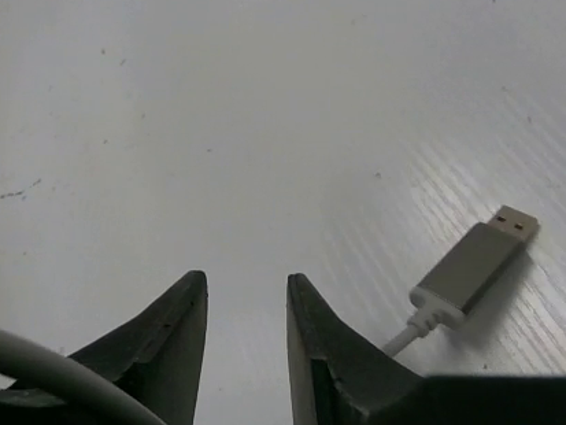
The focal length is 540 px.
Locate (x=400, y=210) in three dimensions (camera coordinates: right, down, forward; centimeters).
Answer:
(4.3, -0.1, 19.8)

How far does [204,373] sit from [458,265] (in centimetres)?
11.1

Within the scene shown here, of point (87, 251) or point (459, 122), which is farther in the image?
point (87, 251)

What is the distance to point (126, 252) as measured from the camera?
0.26 metres

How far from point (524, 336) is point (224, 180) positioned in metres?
0.14

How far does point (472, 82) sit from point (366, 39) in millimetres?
54

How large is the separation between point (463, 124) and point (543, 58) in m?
0.03

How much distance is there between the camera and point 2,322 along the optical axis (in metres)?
0.30

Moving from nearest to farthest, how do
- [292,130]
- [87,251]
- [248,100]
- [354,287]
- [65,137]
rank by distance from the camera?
1. [354,287]
2. [292,130]
3. [248,100]
4. [87,251]
5. [65,137]

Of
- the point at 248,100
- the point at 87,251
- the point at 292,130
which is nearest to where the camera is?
the point at 292,130

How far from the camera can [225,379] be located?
211 mm

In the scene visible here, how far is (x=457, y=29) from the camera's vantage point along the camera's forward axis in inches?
8.37

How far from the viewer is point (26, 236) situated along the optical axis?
1.029ft

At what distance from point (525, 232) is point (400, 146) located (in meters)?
0.06

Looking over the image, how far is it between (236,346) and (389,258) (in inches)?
2.78

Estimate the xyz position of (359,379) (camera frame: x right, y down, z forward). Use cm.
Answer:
(1.1, 2.4, 7.8)

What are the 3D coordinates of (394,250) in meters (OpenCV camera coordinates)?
(0.040, 0.014, 0.194)

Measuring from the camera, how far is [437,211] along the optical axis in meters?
0.19

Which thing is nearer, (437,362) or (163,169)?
(437,362)

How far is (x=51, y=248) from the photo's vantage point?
298 mm

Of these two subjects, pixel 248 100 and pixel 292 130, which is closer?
pixel 292 130

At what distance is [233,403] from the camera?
20.5 centimetres

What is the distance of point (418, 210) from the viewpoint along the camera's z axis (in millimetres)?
195
